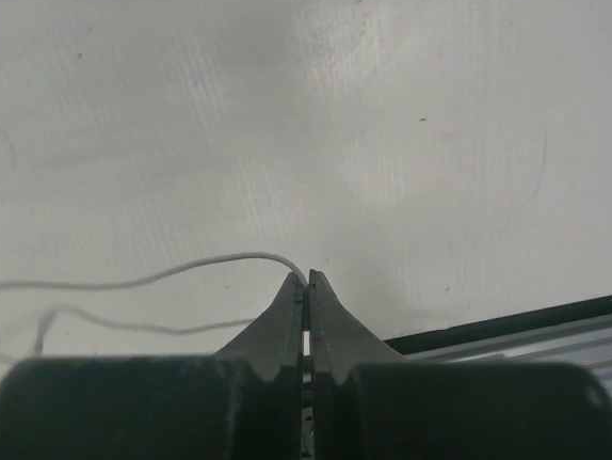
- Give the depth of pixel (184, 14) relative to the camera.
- about 23.5cm
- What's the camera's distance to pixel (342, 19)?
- about 24.1cm
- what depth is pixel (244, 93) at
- about 25.6cm
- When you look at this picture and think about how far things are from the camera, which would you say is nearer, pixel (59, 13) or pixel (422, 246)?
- pixel (59, 13)
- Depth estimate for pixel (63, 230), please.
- about 28.8cm
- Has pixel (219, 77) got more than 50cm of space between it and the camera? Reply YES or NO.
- NO
